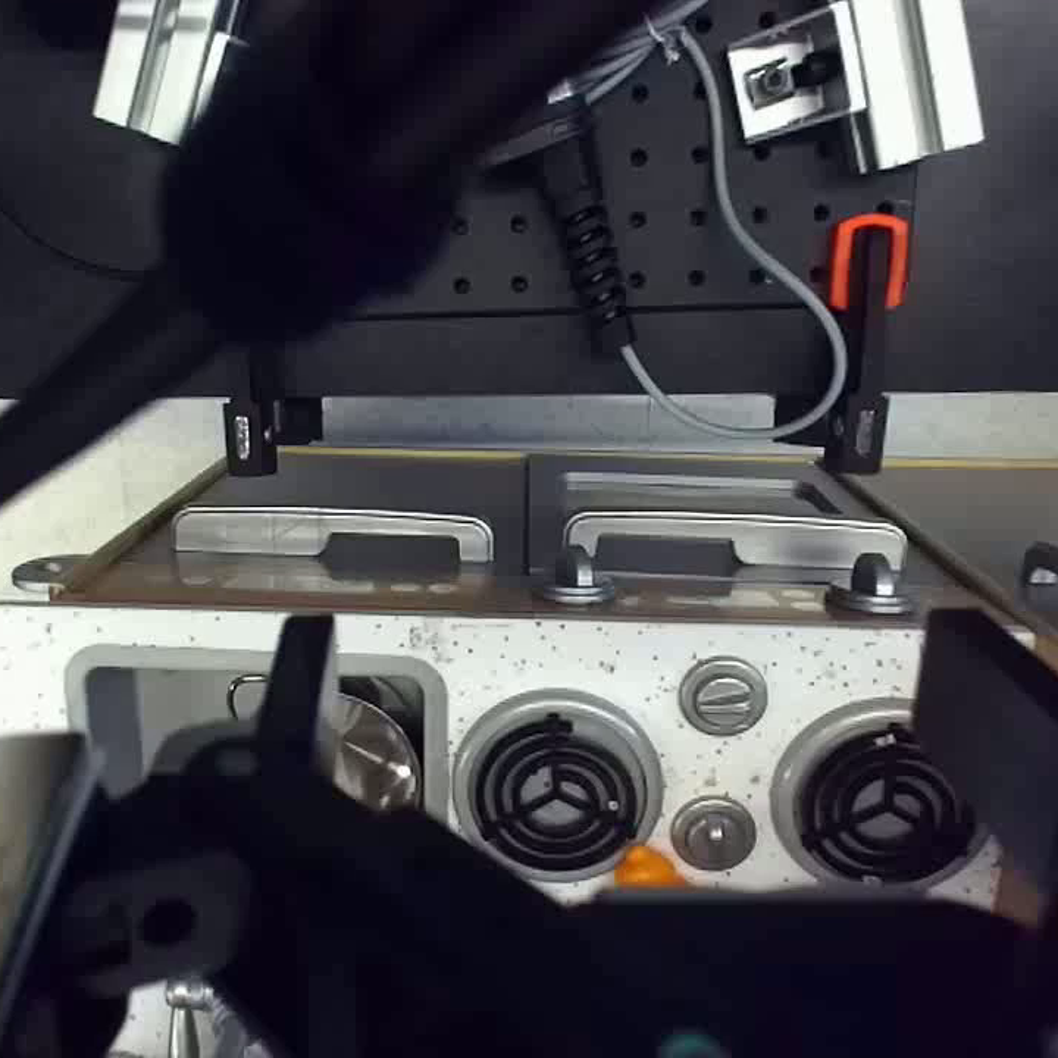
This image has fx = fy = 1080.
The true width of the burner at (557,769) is 12.9 cm.
